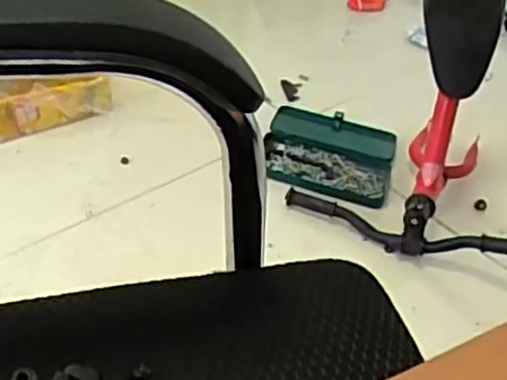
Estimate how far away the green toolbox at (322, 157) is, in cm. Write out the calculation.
Opposite edges: (264, 136), (391, 173)
Real span ≈ 26.2 cm
Span in pixels = sqrt((391 - 264)^2 + (173 - 136)^2) = 132 px
Focal length ≈ 660 px
Distance = focal length * real span / span in pixels = 660 * 26.2 / 132 = 131.0 cm
